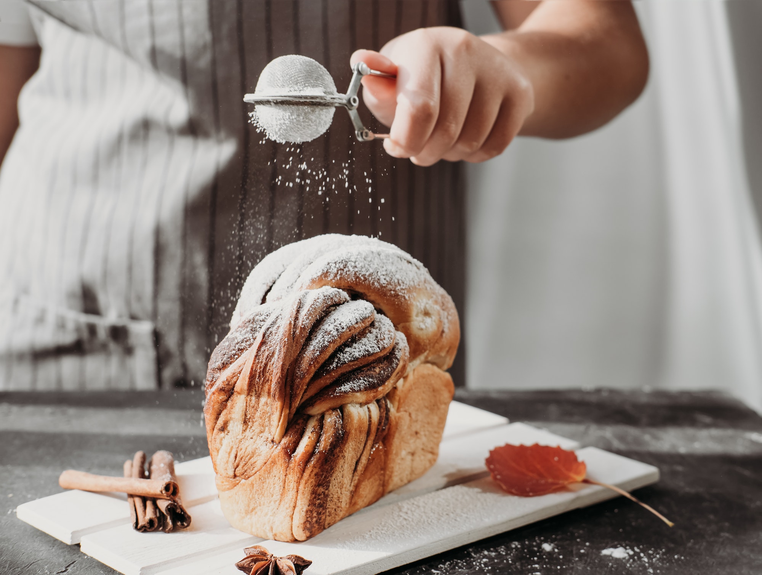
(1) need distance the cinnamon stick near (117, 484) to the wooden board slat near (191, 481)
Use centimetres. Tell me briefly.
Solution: Somewhere around 5.5 cm.
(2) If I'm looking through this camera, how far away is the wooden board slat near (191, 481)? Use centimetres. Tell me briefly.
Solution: Around 74.6 cm.
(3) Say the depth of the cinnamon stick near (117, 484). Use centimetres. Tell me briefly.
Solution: Close to 70.8 cm.
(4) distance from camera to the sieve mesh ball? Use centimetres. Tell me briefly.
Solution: About 65.0 cm from the camera.
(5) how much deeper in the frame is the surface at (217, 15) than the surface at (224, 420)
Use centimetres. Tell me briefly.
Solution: The surface at (217, 15) is 14.3 cm farther back.
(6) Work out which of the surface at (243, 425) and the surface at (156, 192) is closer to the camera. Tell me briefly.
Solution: That's the surface at (243, 425).
